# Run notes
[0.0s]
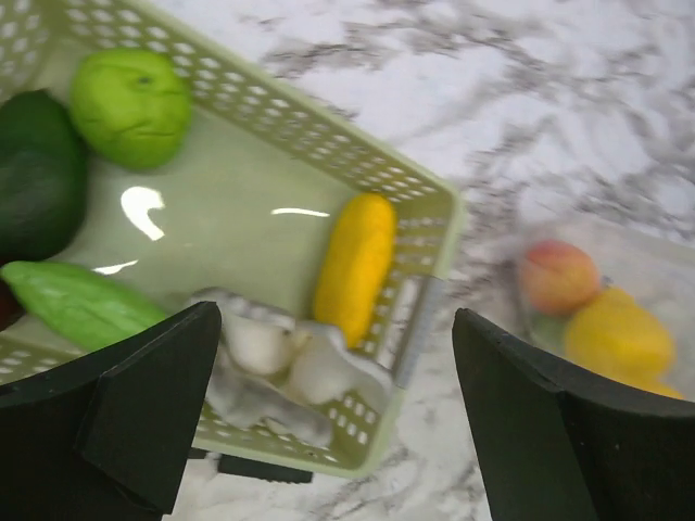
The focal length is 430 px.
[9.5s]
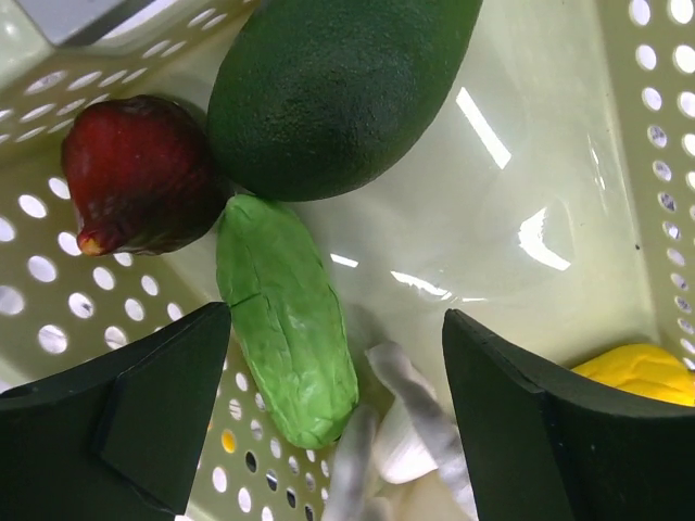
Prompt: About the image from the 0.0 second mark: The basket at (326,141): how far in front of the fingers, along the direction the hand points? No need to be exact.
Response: Around 7 inches

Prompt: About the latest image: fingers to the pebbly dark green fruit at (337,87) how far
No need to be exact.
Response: Around 3 inches

